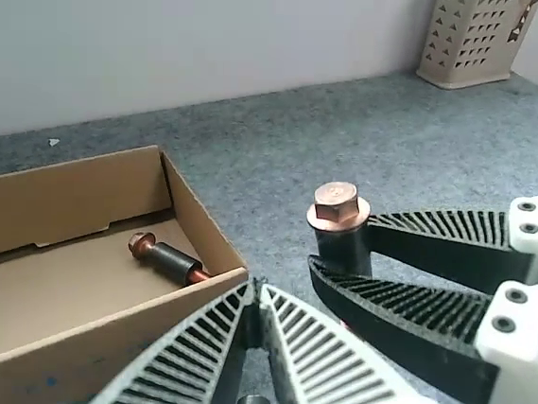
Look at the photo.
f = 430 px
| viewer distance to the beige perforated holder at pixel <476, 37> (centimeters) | 57.3 |
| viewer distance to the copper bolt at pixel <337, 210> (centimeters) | 13.6 |
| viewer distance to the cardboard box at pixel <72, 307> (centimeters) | 27.3 |
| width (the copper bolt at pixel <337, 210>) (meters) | 0.020 |
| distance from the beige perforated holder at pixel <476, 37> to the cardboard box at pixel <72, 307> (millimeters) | 581 |
